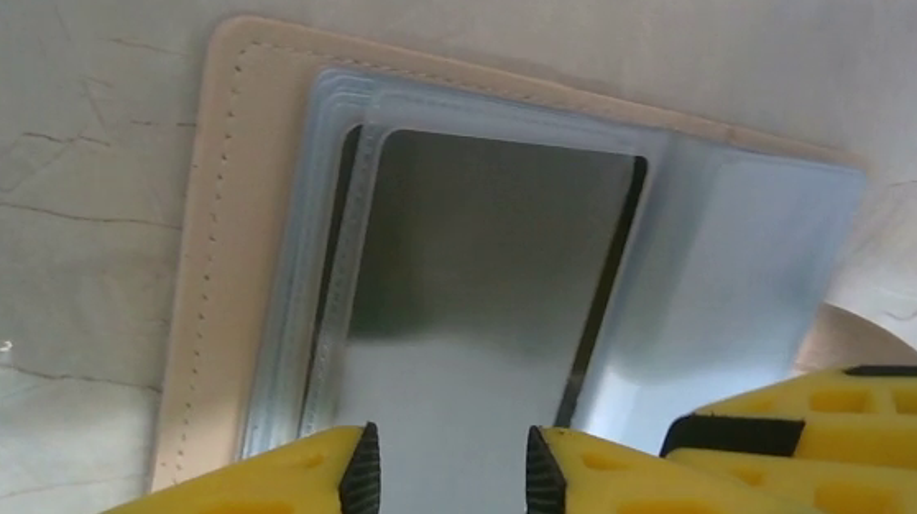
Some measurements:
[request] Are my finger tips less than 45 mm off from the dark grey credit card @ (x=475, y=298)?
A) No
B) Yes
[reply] B) Yes
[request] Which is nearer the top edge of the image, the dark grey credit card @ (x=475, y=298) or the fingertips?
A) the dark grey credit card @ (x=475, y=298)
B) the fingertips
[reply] A) the dark grey credit card @ (x=475, y=298)
